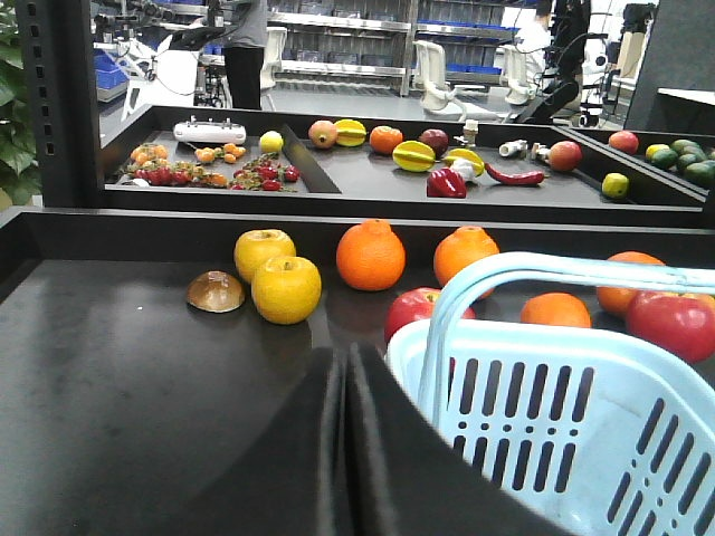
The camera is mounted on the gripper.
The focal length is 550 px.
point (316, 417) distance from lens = 8.6 cm.
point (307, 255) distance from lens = 81.9 cm.
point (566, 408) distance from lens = 40.8 cm.
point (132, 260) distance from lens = 79.6 cm.
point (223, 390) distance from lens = 54.5 cm.
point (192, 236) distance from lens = 79.1 cm.
